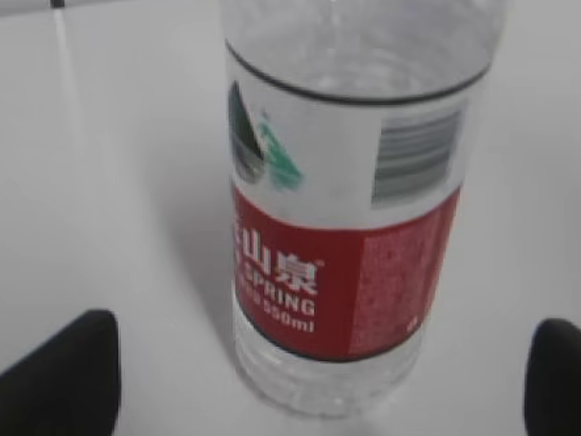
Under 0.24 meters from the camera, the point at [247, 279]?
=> Yes
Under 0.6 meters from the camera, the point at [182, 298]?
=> Yes
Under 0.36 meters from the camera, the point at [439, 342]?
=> Yes
